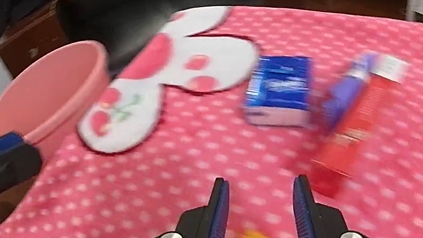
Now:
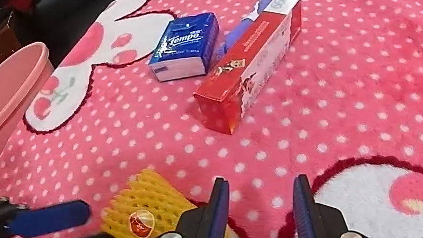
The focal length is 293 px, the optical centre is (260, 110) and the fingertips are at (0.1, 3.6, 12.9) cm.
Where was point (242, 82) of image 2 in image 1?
[356, 151]
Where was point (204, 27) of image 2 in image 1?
[306, 75]
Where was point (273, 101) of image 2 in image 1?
[373, 167]
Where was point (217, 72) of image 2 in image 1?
[336, 139]
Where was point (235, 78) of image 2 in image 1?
[355, 149]
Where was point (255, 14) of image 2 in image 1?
[365, 75]
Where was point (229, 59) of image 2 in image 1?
[346, 126]
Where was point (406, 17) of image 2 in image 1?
out of view
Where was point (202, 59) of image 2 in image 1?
[307, 113]
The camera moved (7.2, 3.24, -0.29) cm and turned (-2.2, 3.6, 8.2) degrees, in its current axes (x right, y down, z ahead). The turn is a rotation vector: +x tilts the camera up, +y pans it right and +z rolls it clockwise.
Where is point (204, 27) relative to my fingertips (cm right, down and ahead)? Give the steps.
Match in image 1: (306, 75)
Lens distortion: small
Corrected for the turn = (306, 75) rotated by (2.2, -3.6, -8.2) degrees = (281, 59)
Disparity in x = 281 - 204 = 77 px
Pixels from centre = 281 - 260 = 21 px
Depth = (focal length · move right - pixels from centre · move ahead) / disparity = (293 · 7.2 - 21 · (-0.29)) / 77 = (2109.6 - (-6.09)) / 77 = 2115.69 / 77 = 27.5 cm
Right of the camera ≈ -5.4 cm
Down from the camera ≈ -8.1 cm
From the fingertips = (right, down, depth) - fingertips = (-5.4, -8.1, 27.5) - (0.1, 3.6, 12.9) = (-5.5, -11.7, 14.6) cm
Between the fingers? no
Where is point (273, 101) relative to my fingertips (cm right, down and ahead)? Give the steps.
Match in image 1: (373, 167)
Lens distortion: too large to triangulate
Depth ≈ 22.7 cm
Right of the camera = (x - centre x) · depth / focal length = (273 - 260) · 22.7 / 293 = 1.0 cm
Down from the camera = (y - centre y) · depth / focal length = (101 - 110) · 22.7 / 293 = -0.7 cm
From the fingertips = (right, down, depth) - fingertips = (1.0, -0.7, 22.7) - (0.1, 3.6, 12.9) = (0.9, -4.3, 9.8) cm
Between the fingers? no
